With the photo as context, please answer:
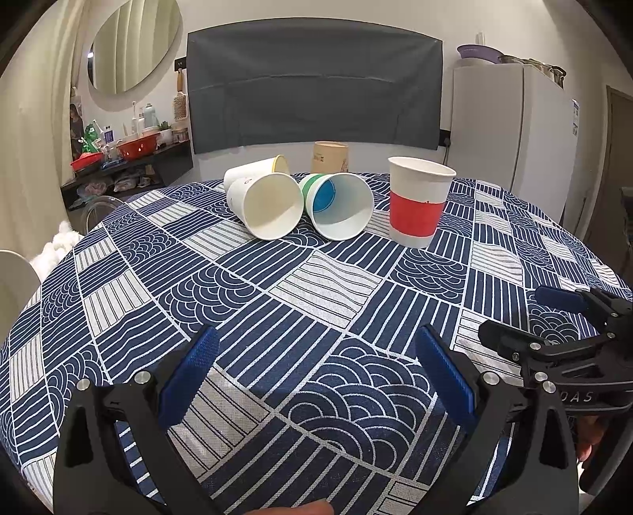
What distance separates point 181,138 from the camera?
0.842 meters

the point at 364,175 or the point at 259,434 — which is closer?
the point at 259,434

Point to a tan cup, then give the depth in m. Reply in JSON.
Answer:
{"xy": [330, 157], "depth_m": 0.321}

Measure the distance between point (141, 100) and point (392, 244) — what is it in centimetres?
120.0

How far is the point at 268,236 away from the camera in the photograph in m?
0.263

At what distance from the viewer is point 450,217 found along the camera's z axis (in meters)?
0.334

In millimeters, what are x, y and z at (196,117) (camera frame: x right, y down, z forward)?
(-512, -609, 830)

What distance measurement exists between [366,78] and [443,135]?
1.540 ft

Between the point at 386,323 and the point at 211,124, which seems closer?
the point at 386,323

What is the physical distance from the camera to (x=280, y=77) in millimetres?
782

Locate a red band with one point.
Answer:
(417, 200)

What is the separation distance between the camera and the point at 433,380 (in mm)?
87

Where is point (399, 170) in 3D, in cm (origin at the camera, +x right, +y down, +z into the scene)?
(8.2, -8.6, 21.8)

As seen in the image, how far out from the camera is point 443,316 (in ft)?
0.561

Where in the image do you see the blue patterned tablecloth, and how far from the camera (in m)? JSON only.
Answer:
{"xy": [317, 302], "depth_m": 0.188}

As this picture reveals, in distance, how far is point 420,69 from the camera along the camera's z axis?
78.1 centimetres

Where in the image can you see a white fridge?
[514,129]

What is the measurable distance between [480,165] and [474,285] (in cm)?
91.5

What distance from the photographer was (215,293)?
19.3cm

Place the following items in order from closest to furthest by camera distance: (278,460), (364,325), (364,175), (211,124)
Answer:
(278,460)
(364,325)
(364,175)
(211,124)

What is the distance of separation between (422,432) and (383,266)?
0.157 meters
